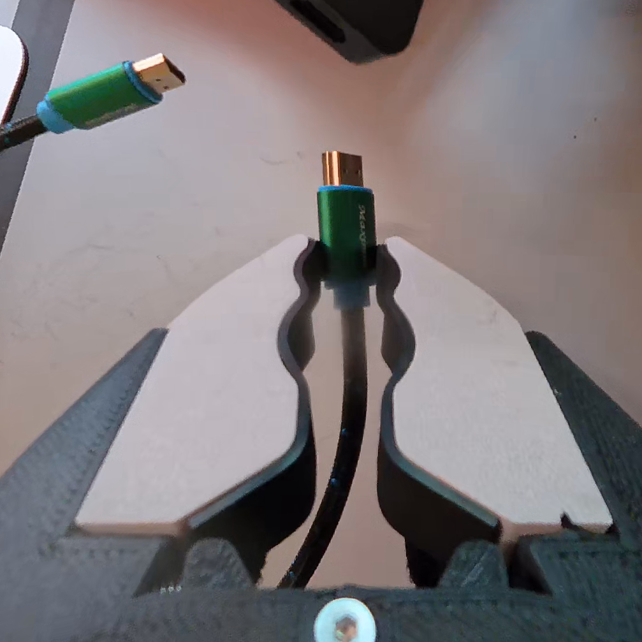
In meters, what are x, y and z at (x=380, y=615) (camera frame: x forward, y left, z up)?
(0.053, -0.006, -0.029)

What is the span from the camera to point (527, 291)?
0.209 metres

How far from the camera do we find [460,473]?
70mm

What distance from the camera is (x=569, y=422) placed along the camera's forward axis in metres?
0.077

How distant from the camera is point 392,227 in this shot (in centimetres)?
23.2

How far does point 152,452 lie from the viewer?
75mm

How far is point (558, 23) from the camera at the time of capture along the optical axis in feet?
0.692

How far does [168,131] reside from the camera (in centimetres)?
28.1

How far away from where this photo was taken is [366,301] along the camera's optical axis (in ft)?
0.452

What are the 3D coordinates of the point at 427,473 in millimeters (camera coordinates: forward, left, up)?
(70, -15, -20)

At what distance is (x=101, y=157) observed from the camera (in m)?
0.296

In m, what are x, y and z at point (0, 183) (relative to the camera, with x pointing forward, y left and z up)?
(0.322, 0.196, 0.087)
